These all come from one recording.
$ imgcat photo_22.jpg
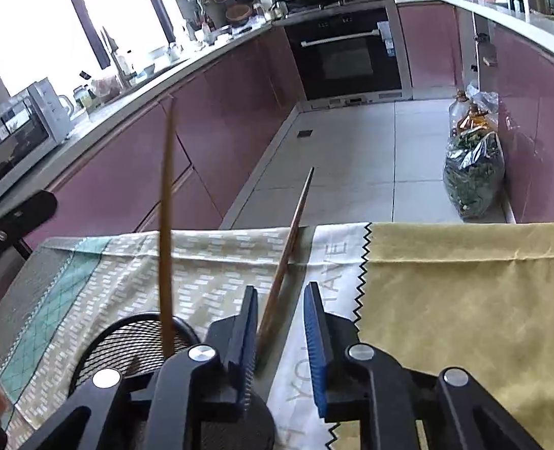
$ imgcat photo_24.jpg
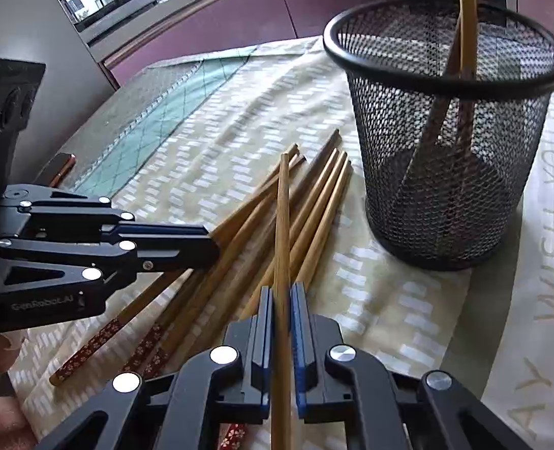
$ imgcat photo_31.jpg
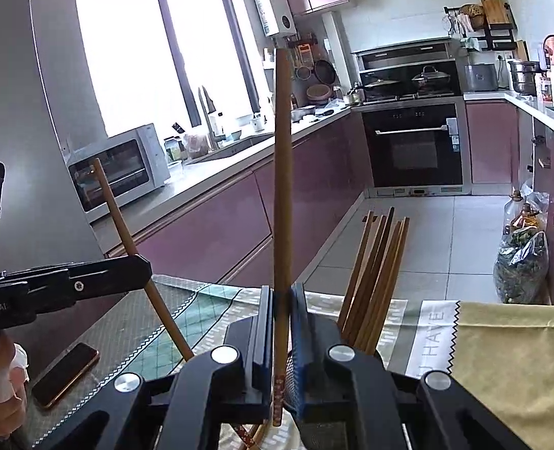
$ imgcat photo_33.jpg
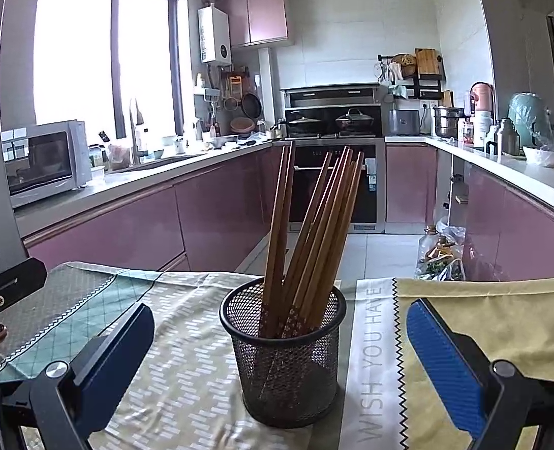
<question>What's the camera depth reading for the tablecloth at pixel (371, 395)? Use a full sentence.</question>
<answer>The tablecloth at pixel (371, 395) is at a depth of 22.6 cm.</answer>
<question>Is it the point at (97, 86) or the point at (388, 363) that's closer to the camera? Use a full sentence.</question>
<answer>Between the point at (97, 86) and the point at (388, 363), the lens is nearest to the point at (388, 363).</answer>
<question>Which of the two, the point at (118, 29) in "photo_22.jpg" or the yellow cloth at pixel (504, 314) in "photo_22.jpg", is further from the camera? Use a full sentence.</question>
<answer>Comparing the point at (118, 29) in "photo_22.jpg" with the yellow cloth at pixel (504, 314) in "photo_22.jpg", the object at greater depth is the point at (118, 29) in "photo_22.jpg".</answer>
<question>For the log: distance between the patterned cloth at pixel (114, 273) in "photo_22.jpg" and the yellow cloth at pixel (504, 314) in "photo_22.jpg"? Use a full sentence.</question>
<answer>The estimated distance from the yellow cloth at pixel (504, 314) in "photo_22.jpg" to the patterned cloth at pixel (114, 273) in "photo_22.jpg" is 41.4 cm.</answer>
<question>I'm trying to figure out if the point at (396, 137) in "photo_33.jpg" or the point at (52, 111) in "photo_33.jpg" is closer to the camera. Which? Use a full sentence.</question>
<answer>For the point at (396, 137) in "photo_33.jpg" versus the point at (52, 111) in "photo_33.jpg", closer to the camera is the point at (52, 111) in "photo_33.jpg".</answer>
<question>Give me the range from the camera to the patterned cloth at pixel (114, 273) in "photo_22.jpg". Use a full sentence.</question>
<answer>The depth at the patterned cloth at pixel (114, 273) in "photo_22.jpg" is 35.8 cm.</answer>
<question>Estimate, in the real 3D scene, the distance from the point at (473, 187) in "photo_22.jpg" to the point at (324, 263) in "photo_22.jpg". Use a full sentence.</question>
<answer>The Euclidean distance from the point at (473, 187) in "photo_22.jpg" to the point at (324, 263) in "photo_22.jpg" measures 107.9 cm.</answer>
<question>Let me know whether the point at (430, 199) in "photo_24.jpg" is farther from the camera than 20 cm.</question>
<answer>No</answer>
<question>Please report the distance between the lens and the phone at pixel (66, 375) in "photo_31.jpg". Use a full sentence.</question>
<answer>Seen from the camera, the phone at pixel (66, 375) in "photo_31.jpg" lies at a depth of 38.8 cm.</answer>
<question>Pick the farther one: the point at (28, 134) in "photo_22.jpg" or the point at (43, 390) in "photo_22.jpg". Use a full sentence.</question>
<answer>In terms of distance to the camera, between the point at (28, 134) in "photo_22.jpg" and the point at (43, 390) in "photo_22.jpg" the larger belongs to the point at (28, 134) in "photo_22.jpg".</answer>
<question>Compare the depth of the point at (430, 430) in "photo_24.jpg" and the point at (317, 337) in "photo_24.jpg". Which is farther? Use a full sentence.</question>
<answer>Comparing how far the point at (430, 430) in "photo_24.jpg" and the point at (317, 337) in "photo_24.jpg" are from the camera, the farther is the point at (317, 337) in "photo_24.jpg".</answer>
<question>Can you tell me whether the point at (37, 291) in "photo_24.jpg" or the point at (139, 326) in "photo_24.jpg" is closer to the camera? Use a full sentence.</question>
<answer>Depth-wise, of the point at (37, 291) in "photo_24.jpg" and the point at (139, 326) in "photo_24.jpg", the nearer is the point at (37, 291) in "photo_24.jpg".</answer>
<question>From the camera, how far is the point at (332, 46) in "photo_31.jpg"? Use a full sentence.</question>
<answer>The camera sees the point at (332, 46) in "photo_31.jpg" at a depth of 249.0 cm.</answer>
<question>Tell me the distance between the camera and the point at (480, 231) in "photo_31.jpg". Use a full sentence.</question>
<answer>The point at (480, 231) in "photo_31.jpg" appears at a camera distance of 162.6 cm.</answer>
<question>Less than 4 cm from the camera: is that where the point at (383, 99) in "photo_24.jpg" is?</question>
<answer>No</answer>
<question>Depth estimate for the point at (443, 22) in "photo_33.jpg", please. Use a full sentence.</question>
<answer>Relative to the camera, the point at (443, 22) in "photo_33.jpg" sits at a depth of 193.8 cm.</answer>
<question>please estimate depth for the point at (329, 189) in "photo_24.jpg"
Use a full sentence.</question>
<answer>Measured from the camera, the point at (329, 189) in "photo_24.jpg" is 17.9 cm away.</answer>
